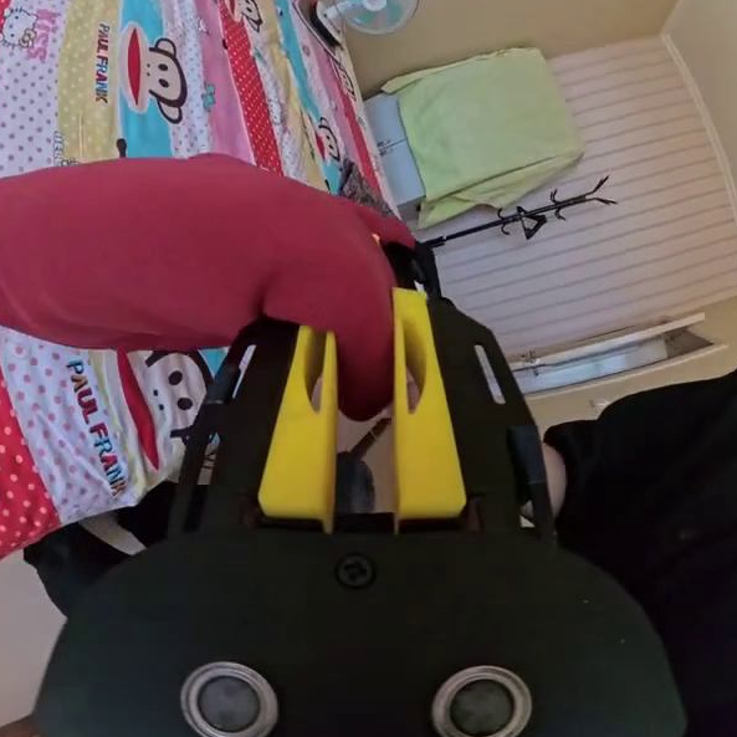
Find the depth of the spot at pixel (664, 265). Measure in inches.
90 in
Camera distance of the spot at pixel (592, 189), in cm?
228 cm
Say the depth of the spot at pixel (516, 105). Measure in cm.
202 cm
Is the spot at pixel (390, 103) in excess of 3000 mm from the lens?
No
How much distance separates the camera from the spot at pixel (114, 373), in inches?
17 in
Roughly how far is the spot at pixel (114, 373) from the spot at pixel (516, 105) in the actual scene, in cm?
296 cm
